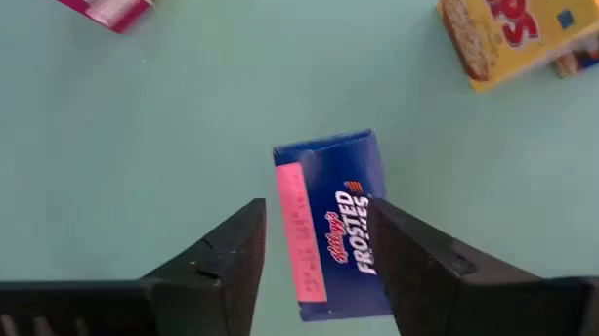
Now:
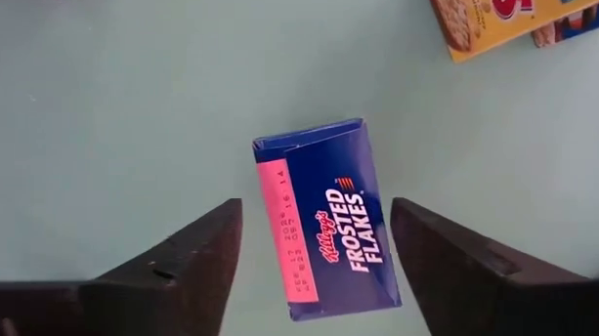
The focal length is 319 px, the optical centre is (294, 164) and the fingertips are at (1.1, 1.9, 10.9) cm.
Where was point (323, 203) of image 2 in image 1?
[333, 204]
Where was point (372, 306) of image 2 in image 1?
[378, 309]
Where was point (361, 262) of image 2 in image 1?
[368, 263]
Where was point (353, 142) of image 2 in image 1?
[361, 148]
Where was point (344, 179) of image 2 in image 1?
[353, 182]
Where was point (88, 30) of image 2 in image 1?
[143, 63]
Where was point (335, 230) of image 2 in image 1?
[344, 230]
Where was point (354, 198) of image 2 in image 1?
[362, 201]
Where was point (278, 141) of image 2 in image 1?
[294, 146]
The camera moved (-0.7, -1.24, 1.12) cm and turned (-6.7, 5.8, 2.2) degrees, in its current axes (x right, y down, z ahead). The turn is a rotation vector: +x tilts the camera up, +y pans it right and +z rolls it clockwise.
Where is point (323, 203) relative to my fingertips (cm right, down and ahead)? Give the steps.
In image 1: (333, 204)
Lens distortion: small
Corrected for the turn = (333, 204) rotated by (6.7, -5.8, -2.2) degrees = (301, 165)
Disparity in y = 165 - 203 = -38 px
Pixels from centre = 165 - 164 = 1 px
Depth = (focal length · move down - pixels from centre · move ahead) / disparity = (319 · (-1.24) - 1 · 1.12) / (-38) = (-395.56 - 1.12) / (-38) = -396.68 / (-38) = 10.4 cm
Right of the camera = (x - centre x) · depth / focal length = (323 - 294) · 10.4 / 319 = 0.9 cm
Down from the camera = (y - centre y) · depth / focal length = (203 - 164) · 10.4 / 319 = 1.3 cm
From the fingertips = (right, down, depth) - fingertips = (0.9, 1.3, 10.4) - (1.1, 1.9, 10.9) = (-0.2, -0.6, -0.5) cm
Is that point where the fingertips would close? yes
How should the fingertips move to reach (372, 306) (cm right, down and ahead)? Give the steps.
In image 1: (378, 309)
Lens distortion: small
Corrected for the turn = (378, 309) rotated by (6.7, -5.8, -2.2) degrees = (346, 261)
Disparity in y = 261 - 306 = -45 px
Pixels from centre = 261 - 164 = 97 px
Depth = (focal length · move down - pixels from centre · move ahead) / disparity = (319 · (-1.24) - 97 · 1.12) / (-45) = (-395.56 - 108.64) / (-45) = -504.2 / (-45) = 11.2 cm
Right of the camera = (x - centre x) · depth / focal length = (372 - 294) · 11.2 / 319 = 2.7 cm
Down from the camera = (y - centre y) · depth / focal length = (306 - 164) · 11.2 / 319 = 5.0 cm
From the fingertips = (right, down, depth) - fingertips = (2.7, 5.0, 11.2) - (1.1, 1.9, 10.9) = (1.6, 3.1, 0.3) cm
Is that point where the fingertips would close? no
